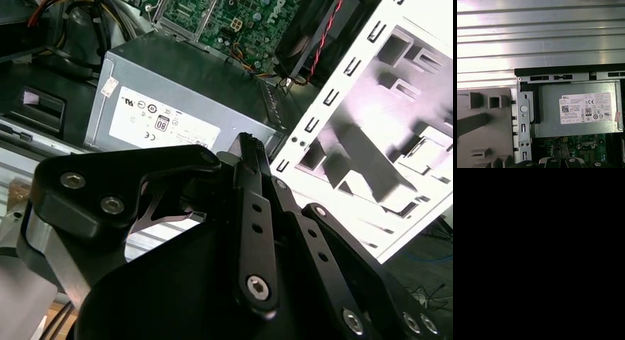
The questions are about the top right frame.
the grey power supply located at <577, 113> broader than 3 centimeters
(yes/no)
Answer: Yes
Before I go further, how long is the grey power supply located at <577, 113>, in cm?
Answer: Maybe 12.0 centimeters.
